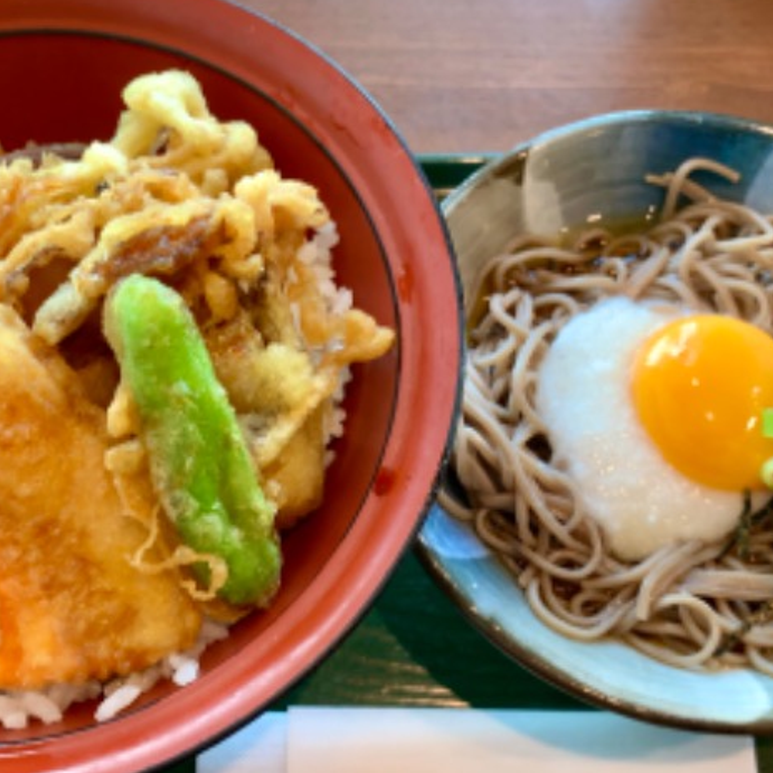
The span of the green shishito pepper tempura at [194, 438] along its longest direction is 66 millimeters.
The distance between the camera and the green shishito pepper tempura at [194, 438] comes out to 249 millimeters.
From the image, the width of the green shishito pepper tempura at [194, 438] is estimated at 18 millimeters.
